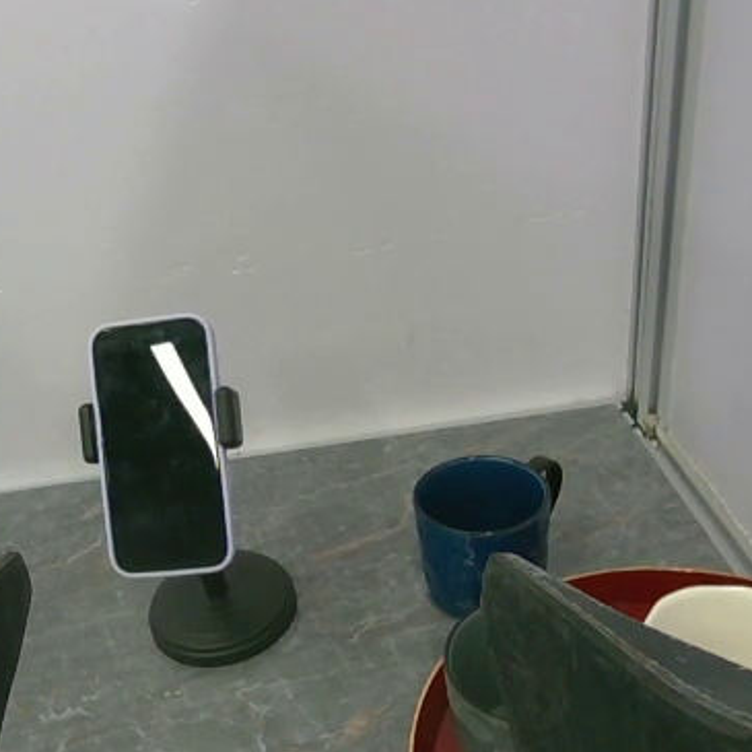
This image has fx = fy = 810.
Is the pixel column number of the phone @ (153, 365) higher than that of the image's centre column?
no

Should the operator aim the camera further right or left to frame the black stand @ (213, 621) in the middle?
left

